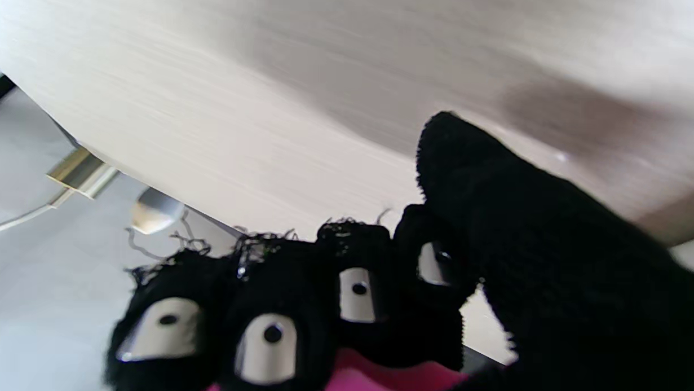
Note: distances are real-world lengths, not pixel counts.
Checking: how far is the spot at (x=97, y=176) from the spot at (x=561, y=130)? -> 53.2 cm
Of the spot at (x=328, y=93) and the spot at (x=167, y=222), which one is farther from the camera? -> the spot at (x=167, y=222)
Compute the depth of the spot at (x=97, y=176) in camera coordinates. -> 42.2 cm
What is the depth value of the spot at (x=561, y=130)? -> 9.7 cm
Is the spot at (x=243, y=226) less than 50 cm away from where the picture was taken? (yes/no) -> yes
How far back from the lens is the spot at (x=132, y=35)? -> 14.9 cm
